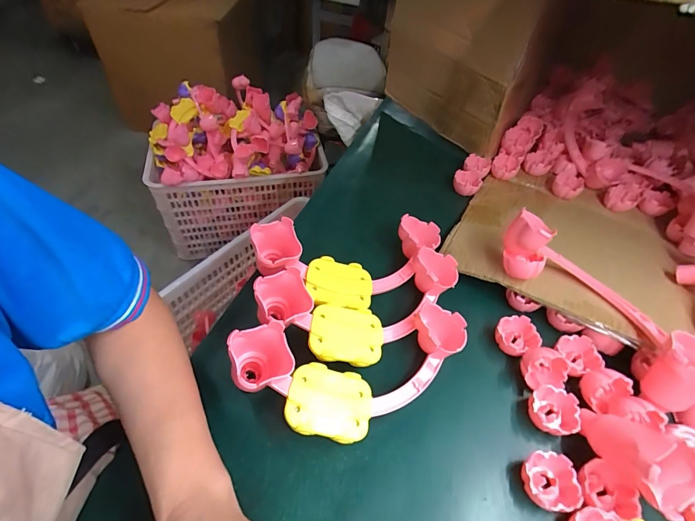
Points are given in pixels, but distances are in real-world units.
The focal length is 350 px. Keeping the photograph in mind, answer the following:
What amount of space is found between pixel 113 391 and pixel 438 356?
0.326 metres

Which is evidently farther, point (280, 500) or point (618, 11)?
point (618, 11)

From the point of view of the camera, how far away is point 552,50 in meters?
0.727

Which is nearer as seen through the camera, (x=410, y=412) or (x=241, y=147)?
(x=410, y=412)

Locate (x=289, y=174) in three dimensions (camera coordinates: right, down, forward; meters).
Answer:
(-0.204, -0.304, 1.235)

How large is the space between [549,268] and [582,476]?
242 millimetres

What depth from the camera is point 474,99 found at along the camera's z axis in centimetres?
65.2

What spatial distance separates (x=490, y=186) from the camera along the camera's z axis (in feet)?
2.141

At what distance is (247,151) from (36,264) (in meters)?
0.985

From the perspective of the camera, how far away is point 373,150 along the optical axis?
2.457 ft

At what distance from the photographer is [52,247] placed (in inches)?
9.07

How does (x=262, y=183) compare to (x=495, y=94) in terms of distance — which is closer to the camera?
(x=495, y=94)

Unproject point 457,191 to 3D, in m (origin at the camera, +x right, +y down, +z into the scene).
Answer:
(0.203, -0.126, 0.647)

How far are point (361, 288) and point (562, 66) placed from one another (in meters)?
0.745

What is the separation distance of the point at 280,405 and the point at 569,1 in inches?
30.67

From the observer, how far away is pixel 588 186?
0.646 meters

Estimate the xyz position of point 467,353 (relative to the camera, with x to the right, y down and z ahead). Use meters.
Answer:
(0.153, 0.119, 0.449)

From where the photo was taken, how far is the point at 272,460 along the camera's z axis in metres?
0.352

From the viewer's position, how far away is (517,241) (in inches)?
17.58

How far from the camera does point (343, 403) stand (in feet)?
1.157

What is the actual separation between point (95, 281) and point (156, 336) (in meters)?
0.099

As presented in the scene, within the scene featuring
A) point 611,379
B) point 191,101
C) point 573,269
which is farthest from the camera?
point 191,101

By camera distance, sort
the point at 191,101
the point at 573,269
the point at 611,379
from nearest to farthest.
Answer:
the point at 611,379 → the point at 573,269 → the point at 191,101
